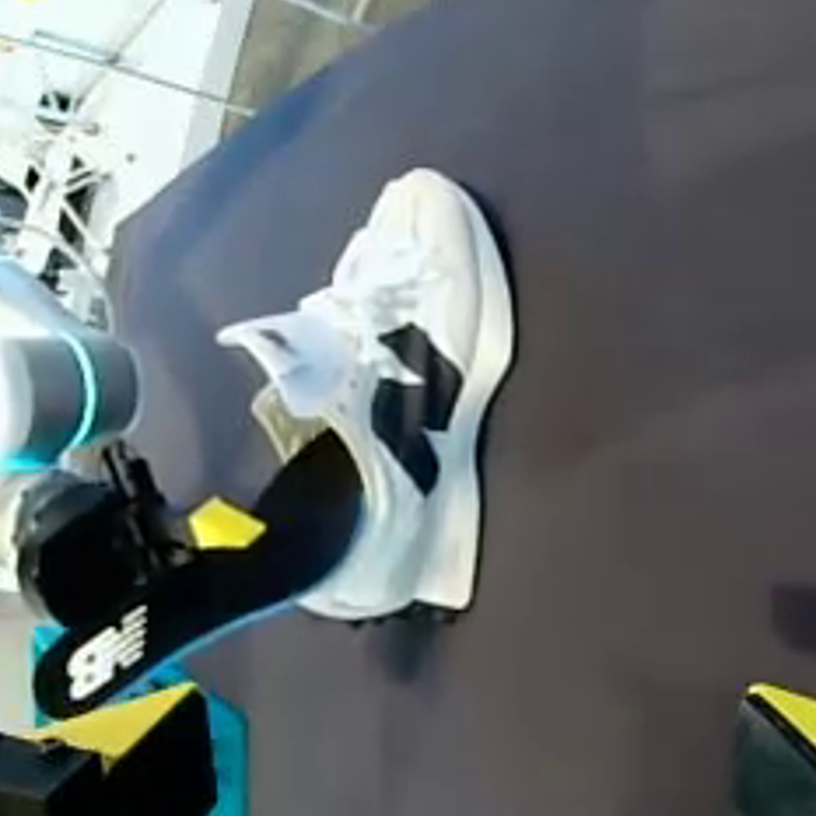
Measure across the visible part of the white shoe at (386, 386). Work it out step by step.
True size ≈ 22.8 cm
Edge pixels: (345, 250), (454, 609)
Size in pixels = √((454 − 345)² + (609 − 250)²) = 375 px
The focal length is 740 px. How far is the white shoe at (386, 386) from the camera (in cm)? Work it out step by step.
Depth = focal length × true size / size in pixels = 740 × 22.8 / 375 = 45.0 cm
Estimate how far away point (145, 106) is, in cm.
335.5
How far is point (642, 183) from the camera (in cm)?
39.7
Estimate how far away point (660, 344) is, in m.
0.379
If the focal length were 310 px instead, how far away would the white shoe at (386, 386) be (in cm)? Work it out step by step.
Depth = focal length × true size / size in pixels = 310 × 22.8 / 375 = 18.8 cm
